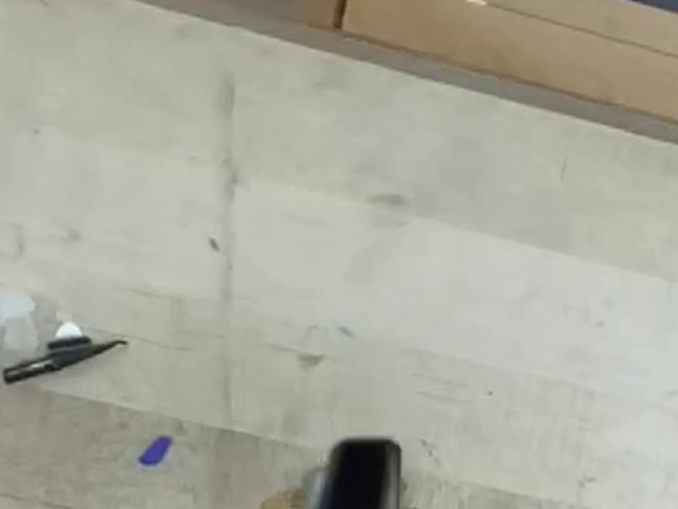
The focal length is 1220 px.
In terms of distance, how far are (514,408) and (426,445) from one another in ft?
0.11

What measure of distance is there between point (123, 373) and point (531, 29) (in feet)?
2.83

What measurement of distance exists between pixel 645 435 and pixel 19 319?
21.7cm

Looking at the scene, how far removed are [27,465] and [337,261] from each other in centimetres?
13.5

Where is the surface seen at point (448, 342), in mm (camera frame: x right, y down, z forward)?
(38, 30, 413)

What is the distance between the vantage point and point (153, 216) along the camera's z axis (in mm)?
410

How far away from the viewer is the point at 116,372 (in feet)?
1.40

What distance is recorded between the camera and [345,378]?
16.54 inches

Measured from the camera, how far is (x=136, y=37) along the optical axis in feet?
1.29

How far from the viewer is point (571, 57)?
1.21m

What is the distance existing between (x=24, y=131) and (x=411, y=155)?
0.12m

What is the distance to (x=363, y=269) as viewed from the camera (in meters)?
0.41

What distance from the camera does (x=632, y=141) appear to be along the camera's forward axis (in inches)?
15.17

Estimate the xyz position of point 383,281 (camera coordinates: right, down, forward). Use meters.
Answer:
(0.015, 0.009, 0.408)

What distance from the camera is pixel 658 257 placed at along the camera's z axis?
1.298 feet

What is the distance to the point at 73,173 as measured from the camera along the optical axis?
40.7 centimetres

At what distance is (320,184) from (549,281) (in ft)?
0.27

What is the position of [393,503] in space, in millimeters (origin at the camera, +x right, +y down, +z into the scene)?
(6, 29, 142)
